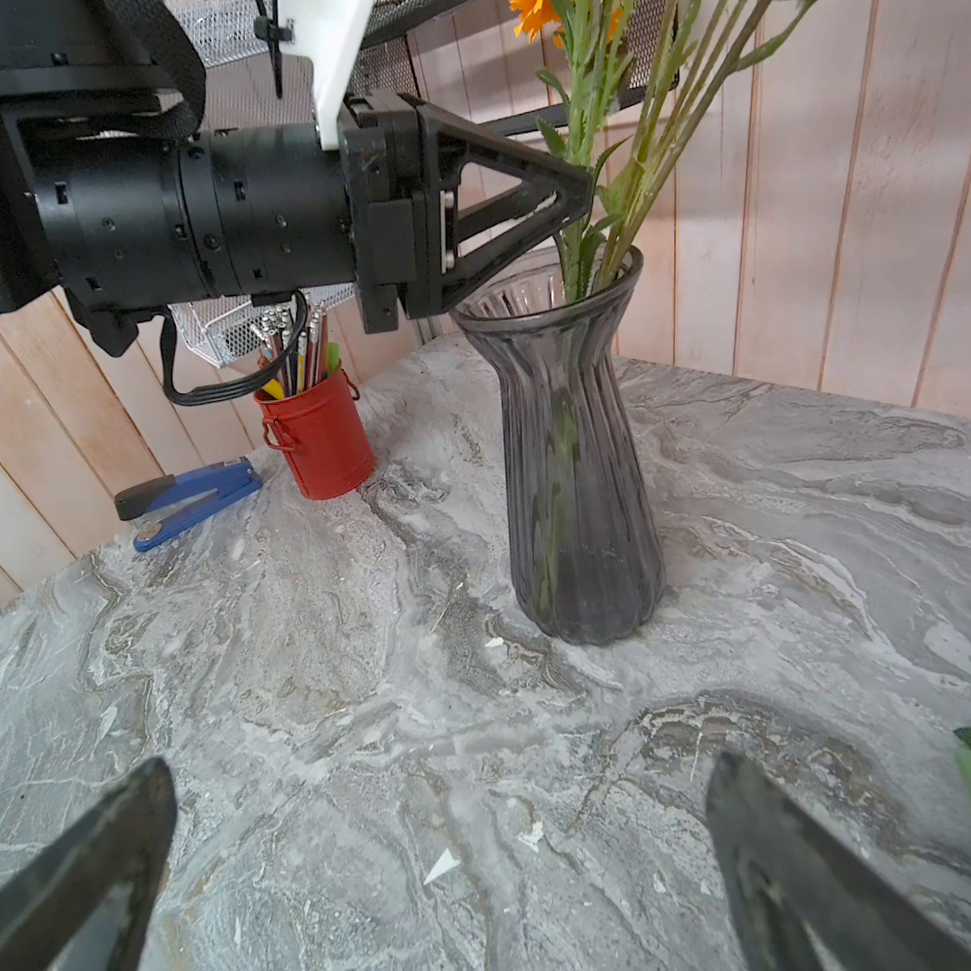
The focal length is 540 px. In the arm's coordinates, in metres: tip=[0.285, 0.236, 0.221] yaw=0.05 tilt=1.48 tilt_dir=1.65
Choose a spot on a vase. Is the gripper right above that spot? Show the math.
Vase: pixel (587, 568)
Going straight down, the gripper lands: below the picture
Offset right in the picture ≈ 0.044 m
Offset up in the picture ≈ 0.178 m
Picture right, in the arm's axes = (cos(yaw), sin(yaw)) = (cos(0.05), sin(0.05)) = (0.999, 0.050)
Picture up, in the arm's axes = (-sin(yaw), cos(yaw)) = (-0.050, 0.999)
Move = offset right · picture right + offset up · picture up = 0.044 · (0.999, 0.050) + 0.178 · (-0.050, 0.999) = (0.035, 0.180) m
New position = tip + move = (0.285, 0.236) + (0.035, 0.180) = (0.320, 0.416) m
Distance to move = √(0.035² + 0.180²) = 0.183 m
Lined up (within 0.02 m)? 0.183 ≥ 0.02, so no
